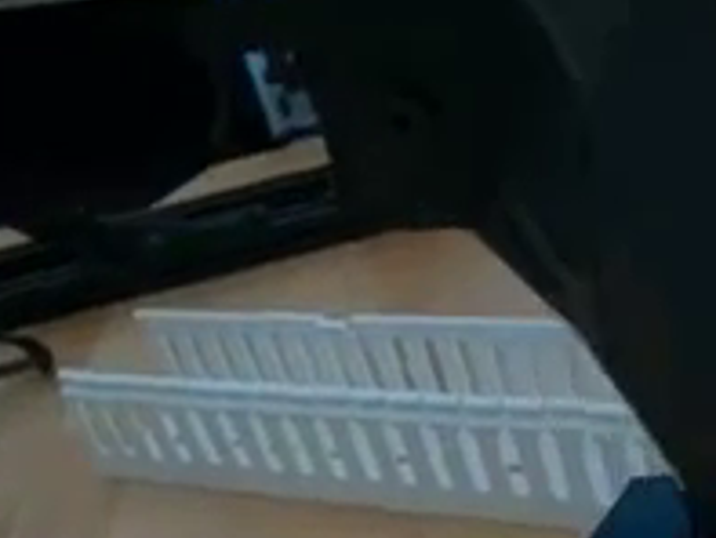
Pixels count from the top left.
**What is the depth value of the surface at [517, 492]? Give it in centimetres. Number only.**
36.6

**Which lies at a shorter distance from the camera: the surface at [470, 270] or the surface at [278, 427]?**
surface at [278, 427]

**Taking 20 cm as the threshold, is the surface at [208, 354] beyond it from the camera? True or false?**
True.

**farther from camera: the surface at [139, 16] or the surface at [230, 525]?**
surface at [230, 525]

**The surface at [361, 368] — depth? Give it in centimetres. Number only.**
44.5

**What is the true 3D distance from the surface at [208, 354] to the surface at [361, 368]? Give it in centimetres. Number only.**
7.1

